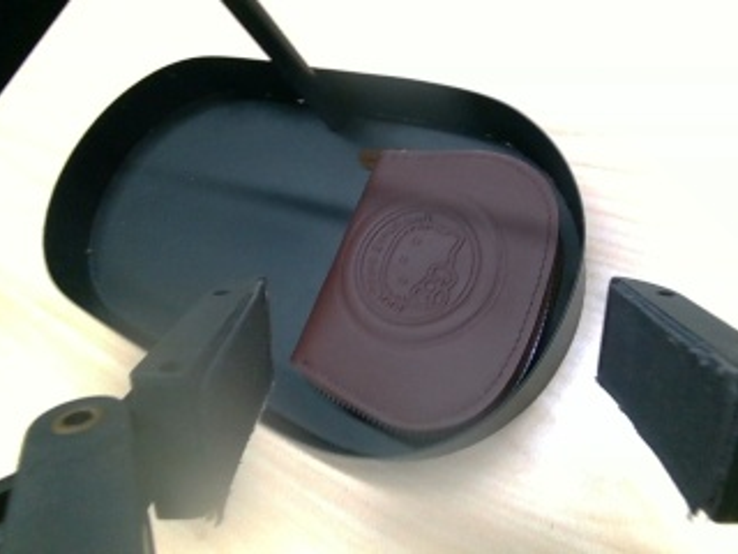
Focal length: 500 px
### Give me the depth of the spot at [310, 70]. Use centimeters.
23.5 cm

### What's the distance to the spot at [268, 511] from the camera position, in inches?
7.9 in

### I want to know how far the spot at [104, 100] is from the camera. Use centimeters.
37.1 cm

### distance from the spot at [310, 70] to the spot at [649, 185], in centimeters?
15.6 cm

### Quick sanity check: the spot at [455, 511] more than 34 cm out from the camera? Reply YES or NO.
NO

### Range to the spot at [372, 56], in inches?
10.8 in

